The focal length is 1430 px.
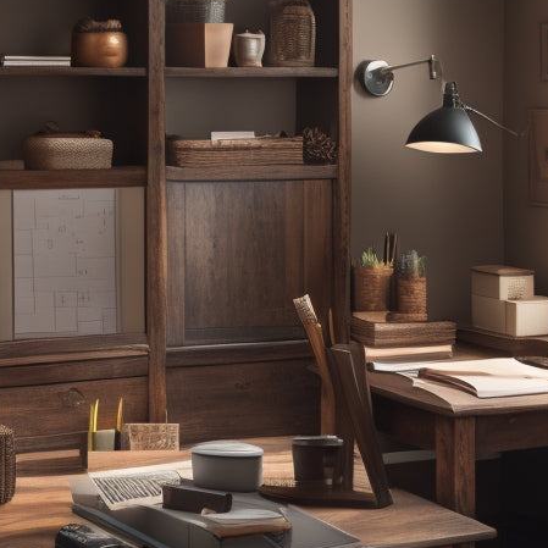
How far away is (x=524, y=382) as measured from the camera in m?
4.20

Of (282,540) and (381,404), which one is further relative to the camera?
(381,404)

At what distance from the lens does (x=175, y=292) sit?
15.6ft

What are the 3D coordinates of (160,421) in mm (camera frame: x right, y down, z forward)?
(-378, 492, 4729)

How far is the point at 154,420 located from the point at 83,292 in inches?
19.2

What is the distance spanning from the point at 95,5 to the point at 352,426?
6.21 ft

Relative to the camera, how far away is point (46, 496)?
145 inches

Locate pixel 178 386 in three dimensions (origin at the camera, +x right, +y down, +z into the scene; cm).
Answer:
(-32, 38, 477)

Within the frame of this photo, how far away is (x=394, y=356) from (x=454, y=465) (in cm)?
75

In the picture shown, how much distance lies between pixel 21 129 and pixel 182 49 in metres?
0.61

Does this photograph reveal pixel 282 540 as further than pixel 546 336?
No

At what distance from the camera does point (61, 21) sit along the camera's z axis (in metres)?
4.82

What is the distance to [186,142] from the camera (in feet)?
15.4

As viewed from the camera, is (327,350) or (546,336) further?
(546,336)

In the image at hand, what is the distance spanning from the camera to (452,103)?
4.57 metres

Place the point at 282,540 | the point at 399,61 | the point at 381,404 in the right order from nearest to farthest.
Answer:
the point at 282,540 → the point at 381,404 → the point at 399,61

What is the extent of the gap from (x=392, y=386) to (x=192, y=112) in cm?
134

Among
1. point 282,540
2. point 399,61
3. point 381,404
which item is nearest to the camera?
point 282,540

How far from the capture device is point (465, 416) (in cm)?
397

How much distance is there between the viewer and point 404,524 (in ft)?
11.7

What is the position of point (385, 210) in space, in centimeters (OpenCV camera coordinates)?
(41, -23, 526)

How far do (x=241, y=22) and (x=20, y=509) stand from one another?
219cm

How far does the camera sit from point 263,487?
3.74 meters
